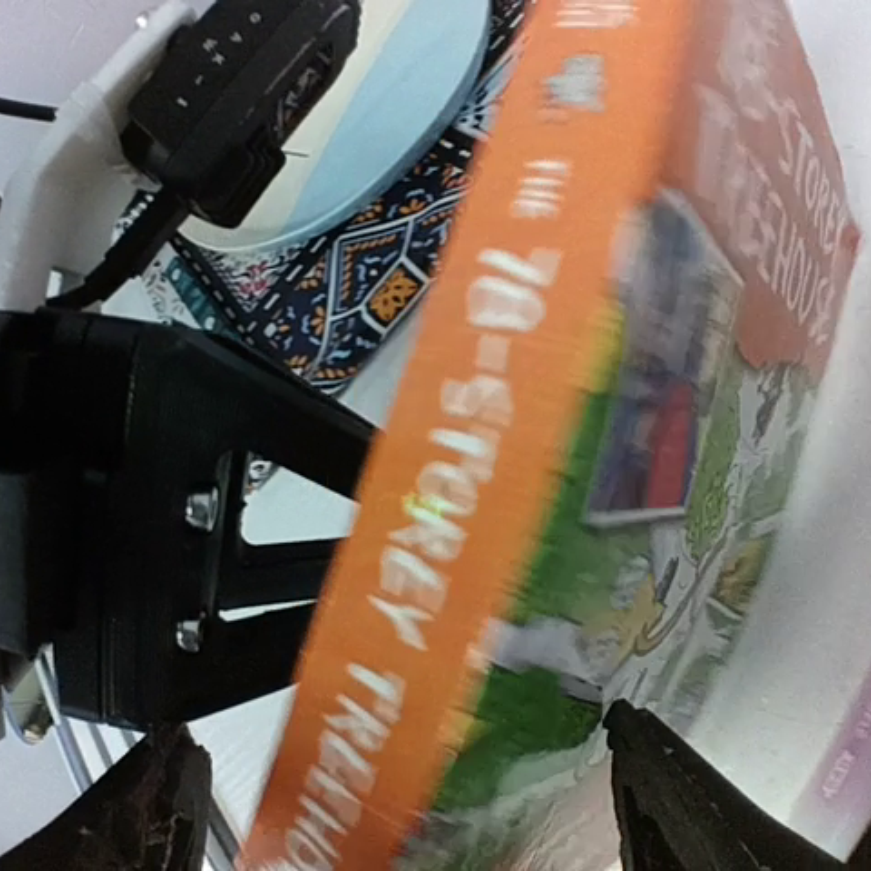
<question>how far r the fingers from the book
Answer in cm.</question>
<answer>5.5</answer>
